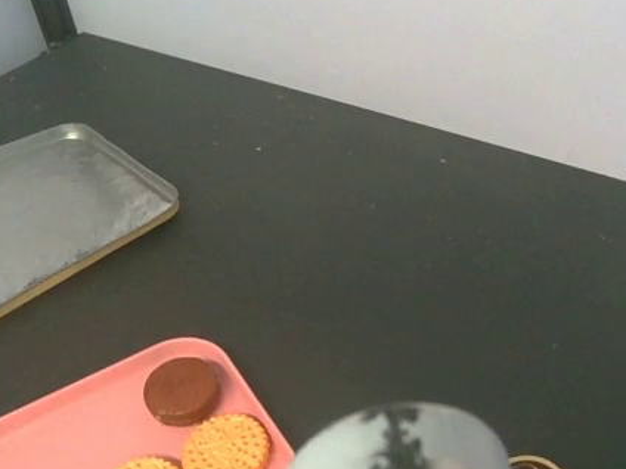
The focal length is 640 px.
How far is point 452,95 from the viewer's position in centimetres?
61.4

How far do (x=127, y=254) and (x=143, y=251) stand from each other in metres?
0.012

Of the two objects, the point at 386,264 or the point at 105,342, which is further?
the point at 386,264

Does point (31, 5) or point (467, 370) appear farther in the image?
point (31, 5)

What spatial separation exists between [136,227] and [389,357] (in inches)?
9.02

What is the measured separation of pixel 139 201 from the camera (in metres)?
0.554

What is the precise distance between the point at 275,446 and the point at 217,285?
5.86 inches

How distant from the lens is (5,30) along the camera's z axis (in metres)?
0.810

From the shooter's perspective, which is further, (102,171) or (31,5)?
(31,5)

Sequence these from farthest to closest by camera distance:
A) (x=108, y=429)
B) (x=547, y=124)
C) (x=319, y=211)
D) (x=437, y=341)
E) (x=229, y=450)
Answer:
1. (x=547, y=124)
2. (x=319, y=211)
3. (x=437, y=341)
4. (x=108, y=429)
5. (x=229, y=450)

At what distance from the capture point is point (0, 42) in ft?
2.653

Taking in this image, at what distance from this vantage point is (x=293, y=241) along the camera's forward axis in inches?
20.12

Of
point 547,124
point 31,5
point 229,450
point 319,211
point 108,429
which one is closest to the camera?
point 229,450

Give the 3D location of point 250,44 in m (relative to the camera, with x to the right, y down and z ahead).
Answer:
(-0.064, -0.203, 0.715)

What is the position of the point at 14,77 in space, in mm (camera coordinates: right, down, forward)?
(-317, -167, 741)

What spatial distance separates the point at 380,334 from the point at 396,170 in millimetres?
191

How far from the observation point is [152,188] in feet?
1.847

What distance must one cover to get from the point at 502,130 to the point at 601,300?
22.2cm

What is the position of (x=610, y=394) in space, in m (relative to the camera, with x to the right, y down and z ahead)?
(0.190, 0.102, 0.382)

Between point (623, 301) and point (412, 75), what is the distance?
11.92 inches

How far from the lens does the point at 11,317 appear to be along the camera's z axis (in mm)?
469

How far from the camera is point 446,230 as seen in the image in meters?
0.510

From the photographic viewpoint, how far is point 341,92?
2.247 feet
